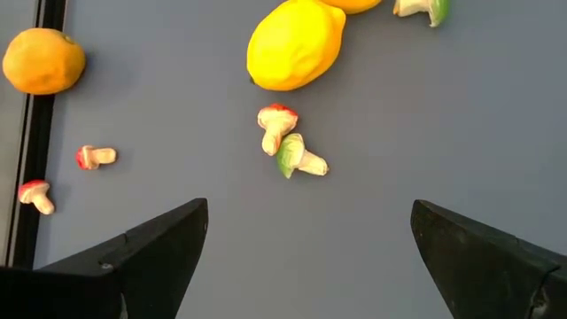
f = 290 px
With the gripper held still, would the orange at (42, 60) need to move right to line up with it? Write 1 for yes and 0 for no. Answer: 1
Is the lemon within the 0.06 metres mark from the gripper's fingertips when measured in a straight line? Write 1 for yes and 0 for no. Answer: 0
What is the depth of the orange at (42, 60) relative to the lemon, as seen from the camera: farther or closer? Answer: farther
